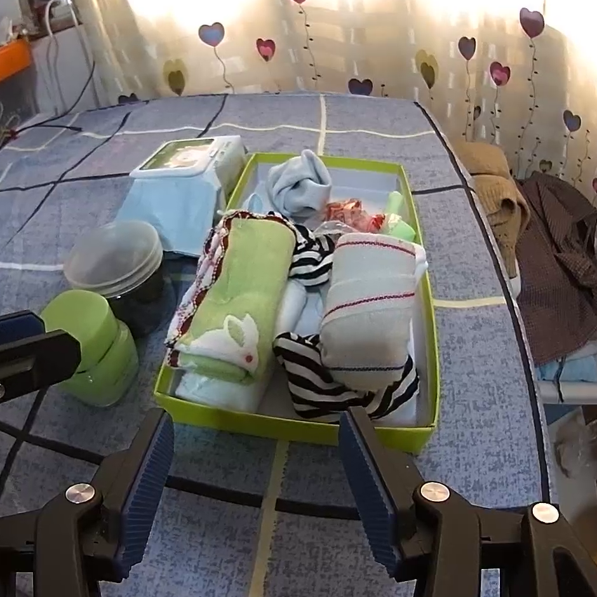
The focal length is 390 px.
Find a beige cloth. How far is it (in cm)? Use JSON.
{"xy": [503, 203], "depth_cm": 47.4}
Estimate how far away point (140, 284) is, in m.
0.242
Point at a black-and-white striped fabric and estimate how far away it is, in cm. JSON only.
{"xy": [319, 398], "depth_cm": 19.8}
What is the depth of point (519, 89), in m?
0.554
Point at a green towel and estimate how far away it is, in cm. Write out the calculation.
Location: (224, 340)
Edges: (192, 287), (279, 304)
Size in pixels = sqrt((279 - 192)**2 + (304 - 287)**2) = 89 px
True size ~ 5.0 cm
Distance = focal length * true size / size in pixels = 390 * 5.0 / 89 = 21.9 cm
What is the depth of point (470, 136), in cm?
64.2
